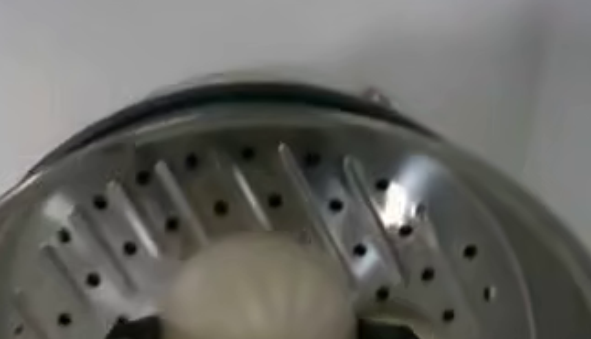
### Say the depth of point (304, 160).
27.1 cm

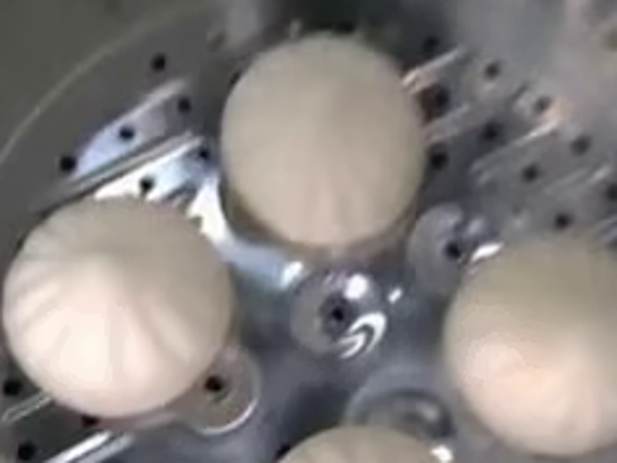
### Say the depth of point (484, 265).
29.6 cm

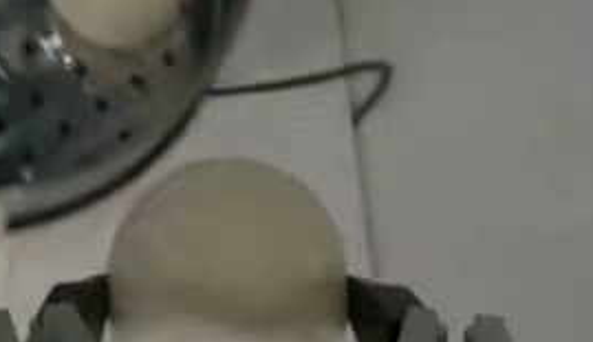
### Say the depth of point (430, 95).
63.9 cm

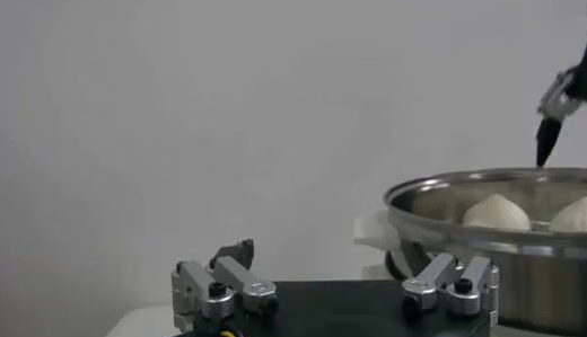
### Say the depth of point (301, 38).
63.1 cm

